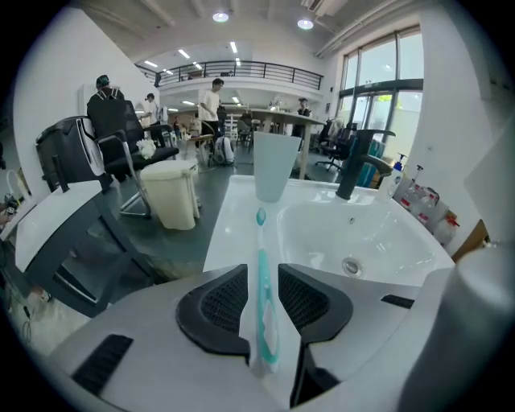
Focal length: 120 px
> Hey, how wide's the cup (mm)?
63 millimetres.
